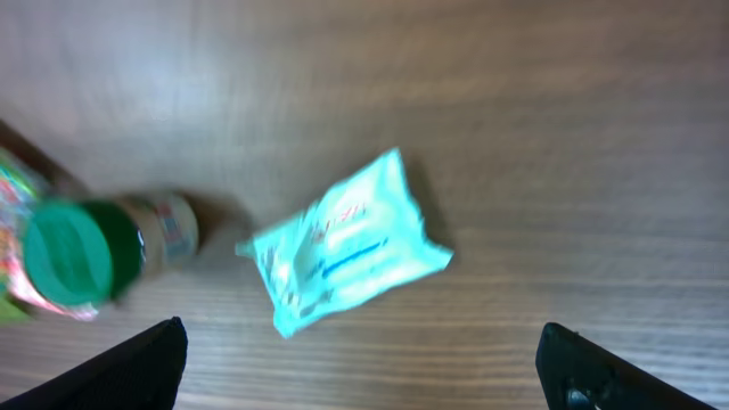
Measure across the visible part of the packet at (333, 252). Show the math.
Actual size: about 11.3 cm
Edges: (266, 288), (419, 208)
Apparent size = sqrt((419 - 266)^2 + (288 - 208)^2) = 173 px
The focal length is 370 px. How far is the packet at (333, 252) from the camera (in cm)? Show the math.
Depth = focal length * actual size / apparent size = 370 * 11.3 / 173 = 24.2 cm
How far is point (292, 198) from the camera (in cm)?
26.7
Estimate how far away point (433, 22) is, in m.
0.23
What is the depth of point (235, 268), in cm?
28.3
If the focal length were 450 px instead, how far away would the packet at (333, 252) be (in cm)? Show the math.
Depth = focal length * actual size / apparent size = 450 * 11.3 / 173 = 29.4 cm
